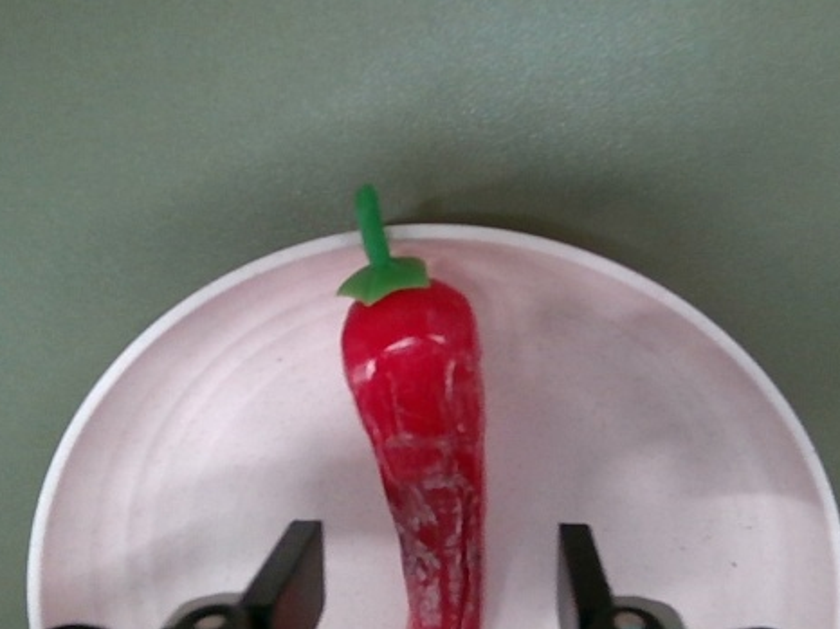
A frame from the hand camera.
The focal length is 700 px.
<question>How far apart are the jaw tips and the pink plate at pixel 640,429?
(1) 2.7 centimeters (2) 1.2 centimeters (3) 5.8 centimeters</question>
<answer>3</answer>
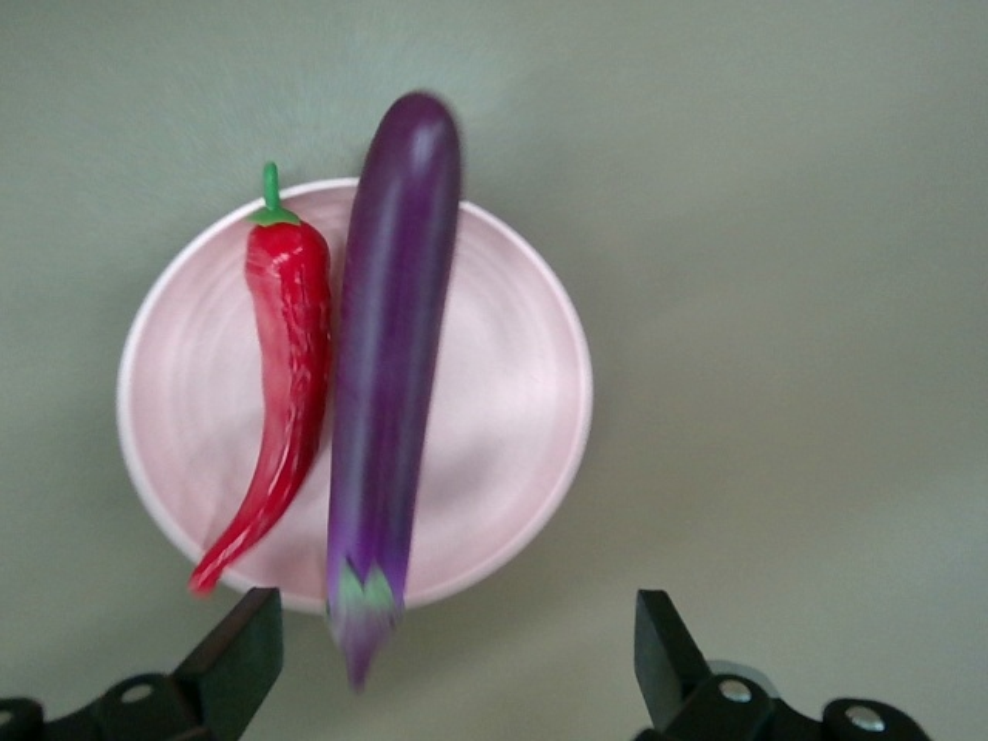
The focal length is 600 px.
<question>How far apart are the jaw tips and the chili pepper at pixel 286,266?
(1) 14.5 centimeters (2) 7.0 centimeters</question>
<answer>1</answer>
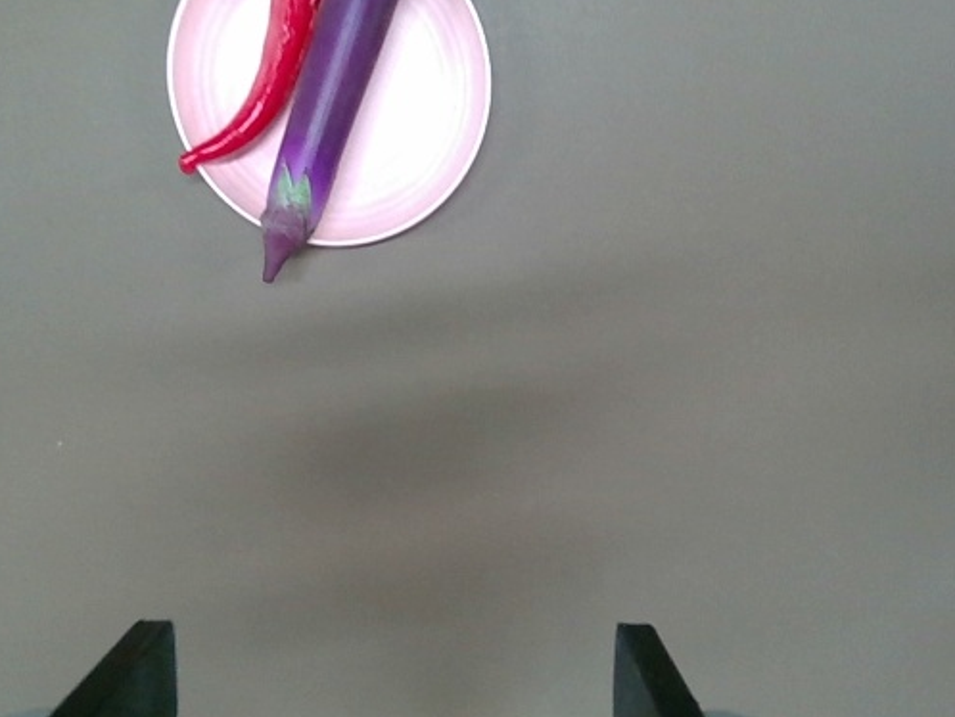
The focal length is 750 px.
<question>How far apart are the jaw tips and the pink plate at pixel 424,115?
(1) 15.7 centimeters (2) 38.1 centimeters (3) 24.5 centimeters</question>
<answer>2</answer>
